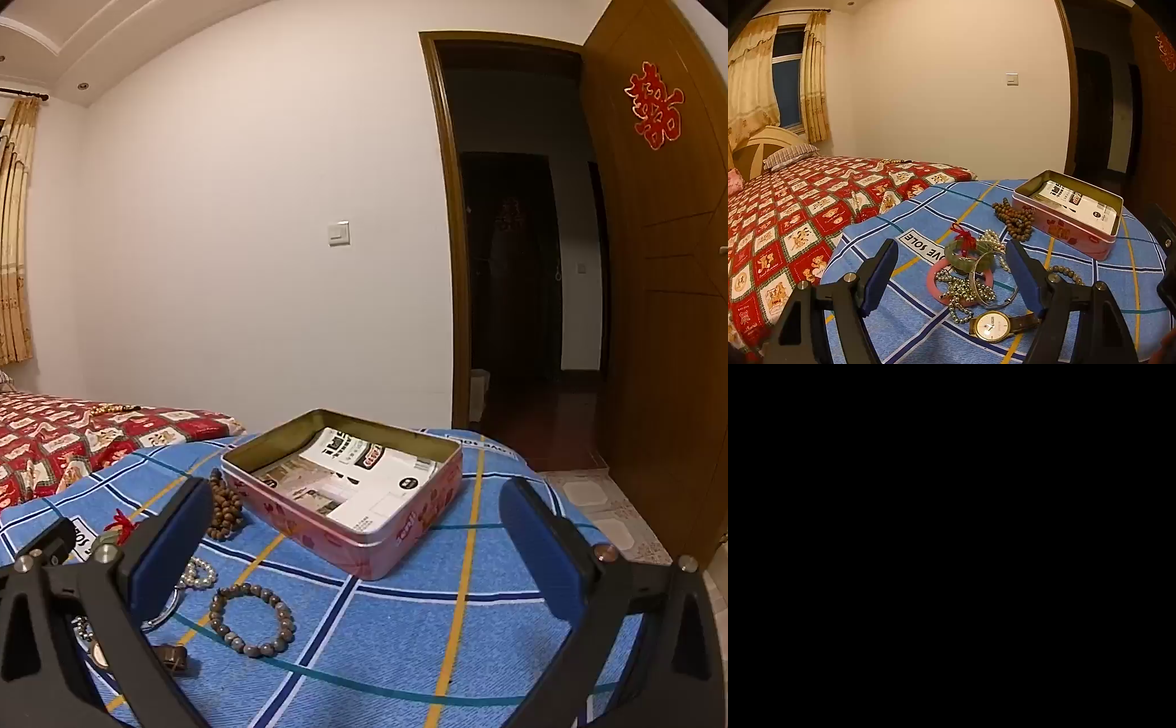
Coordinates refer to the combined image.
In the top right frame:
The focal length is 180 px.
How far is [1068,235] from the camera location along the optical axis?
0.706 feet

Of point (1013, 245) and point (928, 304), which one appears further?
point (928, 304)

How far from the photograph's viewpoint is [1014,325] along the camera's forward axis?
0.116m

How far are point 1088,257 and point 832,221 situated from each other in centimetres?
46.1

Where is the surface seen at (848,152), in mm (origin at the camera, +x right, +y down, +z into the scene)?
(-1321, -402, 1999)

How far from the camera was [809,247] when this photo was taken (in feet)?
0.732

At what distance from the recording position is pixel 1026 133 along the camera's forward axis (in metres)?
1.204

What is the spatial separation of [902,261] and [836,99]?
7.475ft

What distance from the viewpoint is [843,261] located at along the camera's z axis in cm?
18.5

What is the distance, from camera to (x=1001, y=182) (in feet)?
1.356

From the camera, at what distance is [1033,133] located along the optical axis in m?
1.182

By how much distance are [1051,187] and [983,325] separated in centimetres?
33.0

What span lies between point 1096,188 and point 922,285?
0.358m

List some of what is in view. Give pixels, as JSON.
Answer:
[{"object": "blue plaid cloth", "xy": [1120, 289]}, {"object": "silver ball-bead chain", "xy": [963, 296]}]

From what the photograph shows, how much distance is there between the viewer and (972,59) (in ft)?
3.772

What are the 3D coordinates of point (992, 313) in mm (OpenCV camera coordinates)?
(40, 123, 133)

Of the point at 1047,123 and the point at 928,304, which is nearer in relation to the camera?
the point at 928,304

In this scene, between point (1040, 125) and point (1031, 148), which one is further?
point (1031, 148)
